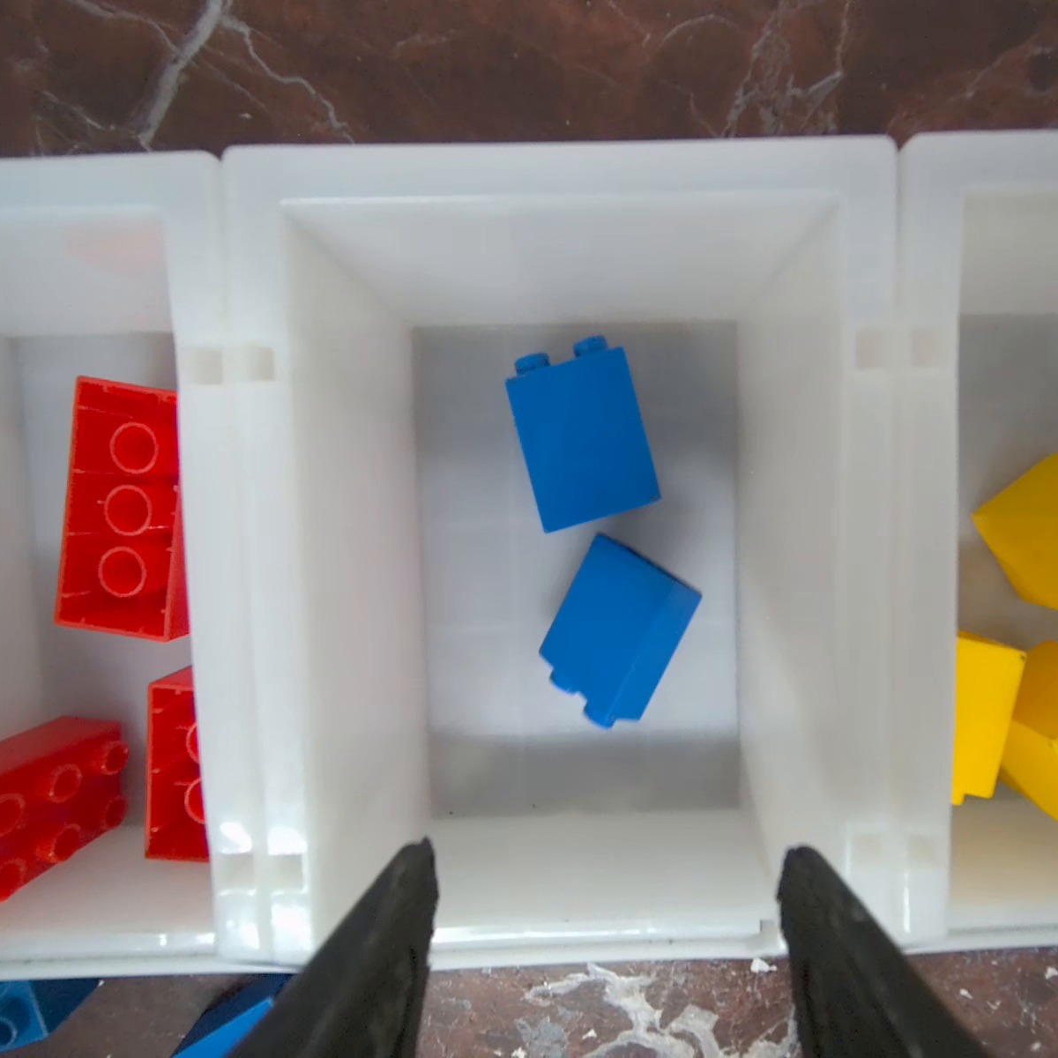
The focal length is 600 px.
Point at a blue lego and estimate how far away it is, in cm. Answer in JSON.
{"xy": [571, 402], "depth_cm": 15.1}
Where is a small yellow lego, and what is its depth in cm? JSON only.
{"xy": [988, 663], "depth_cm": 15.8}
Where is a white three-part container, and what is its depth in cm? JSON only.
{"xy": [882, 321], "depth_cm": 10.8}
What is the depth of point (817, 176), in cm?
10.6
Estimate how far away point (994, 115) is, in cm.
18.3
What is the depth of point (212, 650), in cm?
11.1
